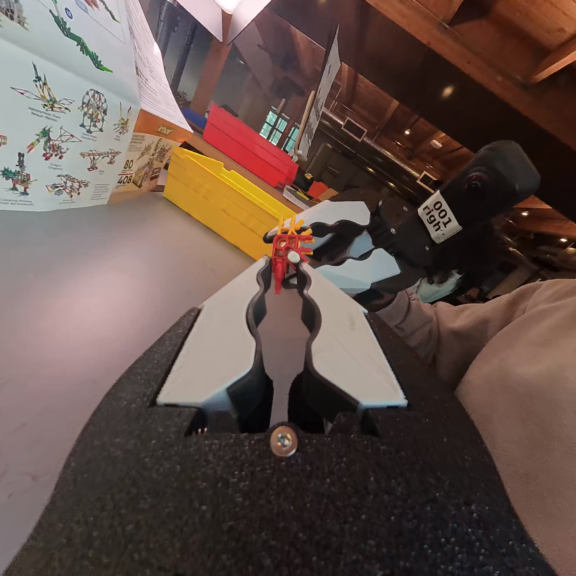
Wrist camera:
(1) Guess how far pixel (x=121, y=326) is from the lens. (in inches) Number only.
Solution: 8.5
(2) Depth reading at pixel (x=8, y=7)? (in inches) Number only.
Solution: 7.1
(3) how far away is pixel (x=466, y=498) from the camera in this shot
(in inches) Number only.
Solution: 1.8
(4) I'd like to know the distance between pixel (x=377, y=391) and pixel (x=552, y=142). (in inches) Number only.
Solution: 194.1
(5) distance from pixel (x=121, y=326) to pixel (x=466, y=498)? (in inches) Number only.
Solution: 9.8
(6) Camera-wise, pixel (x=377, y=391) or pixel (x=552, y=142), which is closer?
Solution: pixel (x=377, y=391)
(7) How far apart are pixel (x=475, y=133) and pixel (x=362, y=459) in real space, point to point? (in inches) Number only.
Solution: 180.5
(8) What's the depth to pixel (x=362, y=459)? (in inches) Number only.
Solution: 1.9
